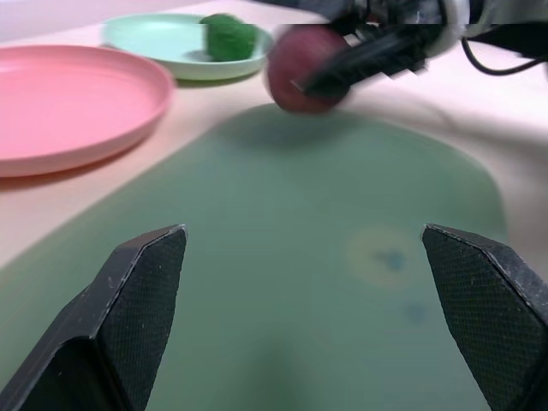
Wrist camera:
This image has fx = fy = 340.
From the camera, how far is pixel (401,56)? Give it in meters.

Close to 0.205 meters.

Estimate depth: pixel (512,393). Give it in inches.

It's 2.5 inches away.

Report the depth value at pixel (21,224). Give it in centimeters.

Its depth is about 18.1 centimeters.

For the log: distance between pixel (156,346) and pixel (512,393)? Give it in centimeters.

That's roughly 7.3 centimeters.

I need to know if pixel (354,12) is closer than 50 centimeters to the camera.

Yes.

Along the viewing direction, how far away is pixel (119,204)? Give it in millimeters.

Pixel (119,204) sits about 197 millimeters away.

